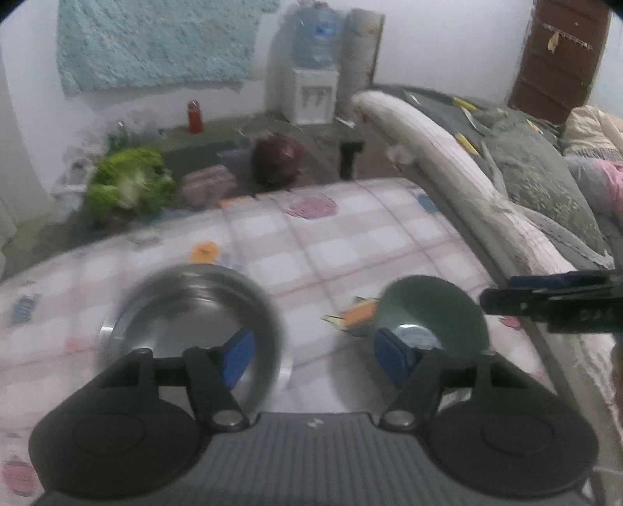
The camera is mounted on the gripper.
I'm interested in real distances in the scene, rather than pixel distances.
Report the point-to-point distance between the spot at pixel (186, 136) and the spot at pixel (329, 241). Going straight from the spot at pixel (186, 136) to the spot at pixel (329, 241) covers 156.7 cm.
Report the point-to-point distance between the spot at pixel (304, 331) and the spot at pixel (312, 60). Going straight from the spot at pixel (304, 331) to the spot at pixel (312, 60) covers 164.0 cm.
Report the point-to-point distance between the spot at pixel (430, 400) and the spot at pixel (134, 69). Going straight from the spot at pixel (430, 400) to the spot at pixel (134, 69) covers 193.1 cm.
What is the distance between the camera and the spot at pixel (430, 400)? The z-distance from the camera to the spot at pixel (430, 400) is 6.7 cm.
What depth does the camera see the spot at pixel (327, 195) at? The spot at pixel (327, 195) lies at roughly 43.0 cm from the camera.
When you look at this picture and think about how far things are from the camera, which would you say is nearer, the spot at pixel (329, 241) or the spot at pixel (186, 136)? Of the spot at pixel (329, 241) and the spot at pixel (186, 136), nearest the camera position is the spot at pixel (329, 241).
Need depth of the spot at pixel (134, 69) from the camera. By my estimate, the spot at pixel (134, 69) is 115.8 cm from the camera.
